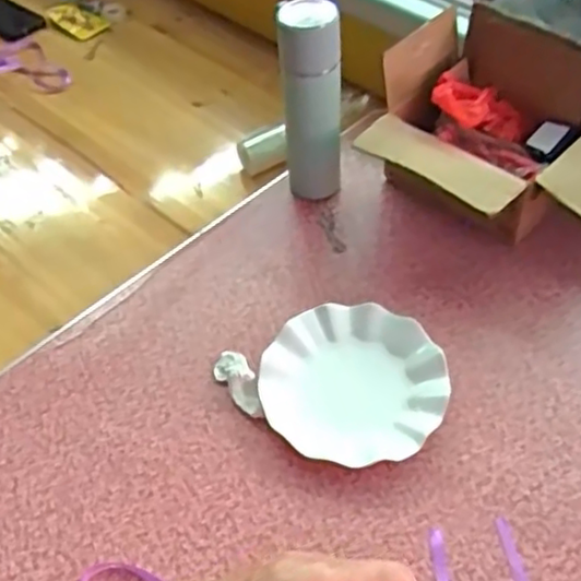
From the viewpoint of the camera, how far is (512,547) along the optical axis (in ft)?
2.061

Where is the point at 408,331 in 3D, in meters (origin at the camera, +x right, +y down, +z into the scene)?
(0.123, 0.043, 0.754)

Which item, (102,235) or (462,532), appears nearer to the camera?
(462,532)

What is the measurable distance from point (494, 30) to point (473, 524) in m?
0.548

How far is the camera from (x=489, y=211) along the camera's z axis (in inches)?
29.17

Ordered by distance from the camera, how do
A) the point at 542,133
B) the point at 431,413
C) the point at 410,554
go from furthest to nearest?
1. the point at 542,133
2. the point at 431,413
3. the point at 410,554

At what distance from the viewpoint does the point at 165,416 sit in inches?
28.82

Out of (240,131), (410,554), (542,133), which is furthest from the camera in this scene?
(240,131)

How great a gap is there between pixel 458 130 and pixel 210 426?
1.484 feet

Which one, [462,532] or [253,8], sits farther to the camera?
[253,8]

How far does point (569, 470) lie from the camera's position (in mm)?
670

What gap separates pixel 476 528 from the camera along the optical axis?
2.103 feet

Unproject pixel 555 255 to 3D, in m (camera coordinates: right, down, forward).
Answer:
(0.305, -0.041, 0.832)

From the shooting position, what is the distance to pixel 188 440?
711 mm

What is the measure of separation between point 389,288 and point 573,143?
0.257 m

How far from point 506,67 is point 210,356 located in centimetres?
47.7

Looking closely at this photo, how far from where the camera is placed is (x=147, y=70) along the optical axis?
117.7 cm

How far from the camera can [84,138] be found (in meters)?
1.120

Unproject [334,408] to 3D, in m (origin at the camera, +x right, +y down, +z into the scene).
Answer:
(0.044, 0.116, 0.716)

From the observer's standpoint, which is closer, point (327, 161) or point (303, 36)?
point (303, 36)

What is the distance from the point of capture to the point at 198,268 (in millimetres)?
853

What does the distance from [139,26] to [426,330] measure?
78.1 cm

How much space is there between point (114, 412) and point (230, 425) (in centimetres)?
12.2
